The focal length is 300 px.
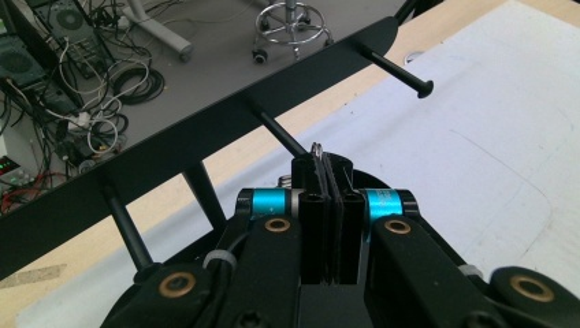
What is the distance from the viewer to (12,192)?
102.9 centimetres

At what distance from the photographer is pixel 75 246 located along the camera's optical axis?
29.8cm

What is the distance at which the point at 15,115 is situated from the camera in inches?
46.95

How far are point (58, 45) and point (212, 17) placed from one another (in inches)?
29.08

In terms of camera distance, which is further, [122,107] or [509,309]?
[122,107]

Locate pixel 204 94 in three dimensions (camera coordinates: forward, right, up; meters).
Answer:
(1.301, -0.376, 0.304)

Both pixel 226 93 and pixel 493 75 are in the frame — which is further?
pixel 226 93

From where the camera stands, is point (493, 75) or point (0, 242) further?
point (493, 75)

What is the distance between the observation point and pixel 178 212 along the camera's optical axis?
304 millimetres

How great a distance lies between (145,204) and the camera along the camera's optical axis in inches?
12.47

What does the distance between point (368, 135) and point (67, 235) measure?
0.997 feet

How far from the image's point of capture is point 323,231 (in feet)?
0.27

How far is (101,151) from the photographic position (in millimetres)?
1125

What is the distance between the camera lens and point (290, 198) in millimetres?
87

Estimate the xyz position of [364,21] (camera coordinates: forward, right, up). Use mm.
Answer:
(1569, 394, 760)

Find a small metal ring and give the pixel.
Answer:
(316, 151)

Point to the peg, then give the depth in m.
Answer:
(283, 137), 0.105 m

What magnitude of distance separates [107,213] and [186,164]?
0.04 meters

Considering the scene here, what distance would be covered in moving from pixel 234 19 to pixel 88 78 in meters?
0.78
